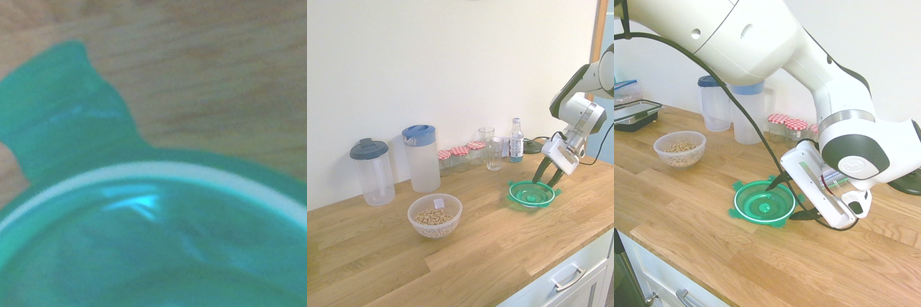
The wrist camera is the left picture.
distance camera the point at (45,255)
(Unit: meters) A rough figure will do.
approximately 0.22m
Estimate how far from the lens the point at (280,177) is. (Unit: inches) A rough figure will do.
approximately 7in
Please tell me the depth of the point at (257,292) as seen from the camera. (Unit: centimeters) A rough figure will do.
approximately 18cm
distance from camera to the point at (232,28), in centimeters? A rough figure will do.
approximately 20cm
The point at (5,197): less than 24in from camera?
yes
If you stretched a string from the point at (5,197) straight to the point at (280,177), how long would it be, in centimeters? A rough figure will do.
approximately 9cm
